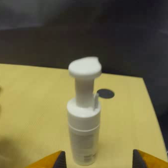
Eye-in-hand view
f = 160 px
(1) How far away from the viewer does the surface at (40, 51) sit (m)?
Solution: The distance from the camera to the surface at (40, 51) is 0.687 m.
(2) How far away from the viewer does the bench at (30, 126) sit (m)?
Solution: The distance from the camera to the bench at (30, 126) is 0.393 m.
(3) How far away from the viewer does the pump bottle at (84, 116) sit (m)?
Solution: The distance from the camera to the pump bottle at (84, 116) is 0.201 m.
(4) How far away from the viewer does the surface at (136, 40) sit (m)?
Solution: The distance from the camera to the surface at (136, 40) is 0.578 m.
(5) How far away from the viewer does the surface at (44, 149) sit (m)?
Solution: The distance from the camera to the surface at (44, 149) is 0.331 m.
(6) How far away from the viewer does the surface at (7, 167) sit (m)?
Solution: The distance from the camera to the surface at (7, 167) is 0.271 m.
